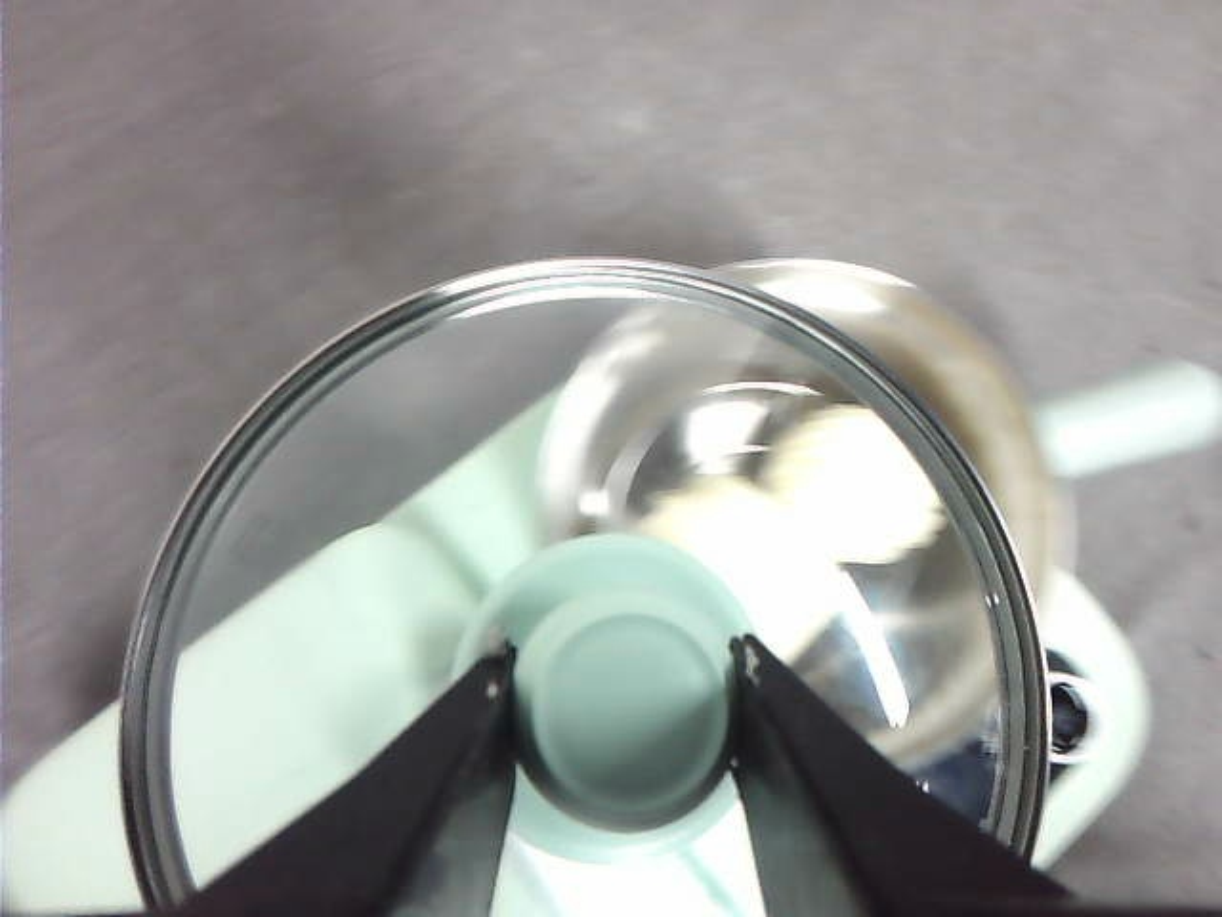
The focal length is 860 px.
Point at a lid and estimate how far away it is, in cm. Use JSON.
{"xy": [524, 514], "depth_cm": 33.1}
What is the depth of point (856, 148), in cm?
44.3
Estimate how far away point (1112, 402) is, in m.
0.298
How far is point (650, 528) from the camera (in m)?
0.199
